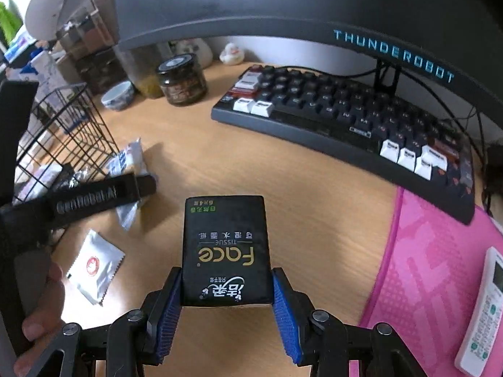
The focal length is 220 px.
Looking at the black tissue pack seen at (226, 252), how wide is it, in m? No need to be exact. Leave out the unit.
0.04
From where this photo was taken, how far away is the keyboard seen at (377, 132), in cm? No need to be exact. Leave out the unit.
16
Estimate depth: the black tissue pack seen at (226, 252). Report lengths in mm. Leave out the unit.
113
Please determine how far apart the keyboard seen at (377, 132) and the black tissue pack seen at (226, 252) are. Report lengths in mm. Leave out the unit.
178
